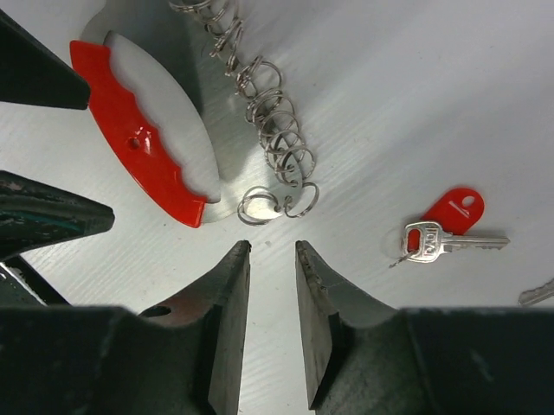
Question: How much approach distance remains between the fingertips and the plain silver key at (435, 241)? (in mm)
Answer: 18 millimeters

Question: The gripper needs to line up with the plain silver key at (435, 241); what side-to-side move does that take? (in mm)
Answer: right by 87 millimeters

